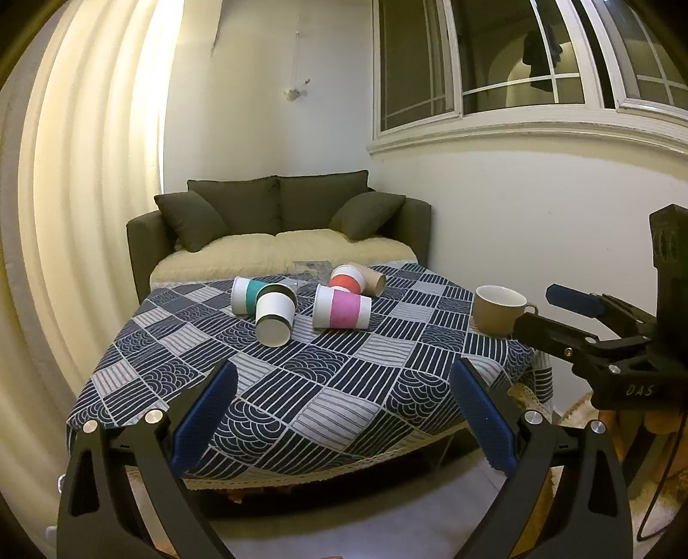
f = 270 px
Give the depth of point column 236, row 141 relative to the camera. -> 134.5 cm.
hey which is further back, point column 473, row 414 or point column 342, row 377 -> Point column 342, row 377.
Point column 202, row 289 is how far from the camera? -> 60.7 cm.
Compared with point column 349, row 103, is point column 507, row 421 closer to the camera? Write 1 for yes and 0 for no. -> 1
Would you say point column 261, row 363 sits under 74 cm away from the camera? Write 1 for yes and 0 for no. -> 1
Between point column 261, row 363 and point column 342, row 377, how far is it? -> 11.6 cm.
